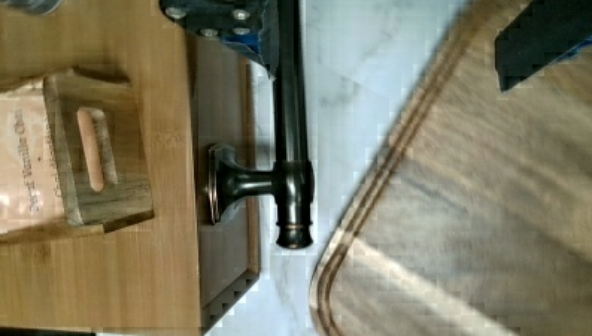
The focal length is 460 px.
Q: Give me the depth of point column 221, row 162. (in centimetres)
A: approx. 28.8 cm
Q: Which of point column 20, row 117 and point column 133, row 260 is at the greater distance from the camera?
A: point column 133, row 260
Q: Which sits closer to the camera, point column 130, row 232 or point column 449, row 317, in this frame?
A: point column 130, row 232
Q: how far away is point column 380, row 285 from the camera in this shot
(in centimetres)
A: approx. 34.8 cm
Q: Work out how far point column 284, row 253 is from the camera's viewpoint. (in centimetres)
A: approx. 37.4 cm
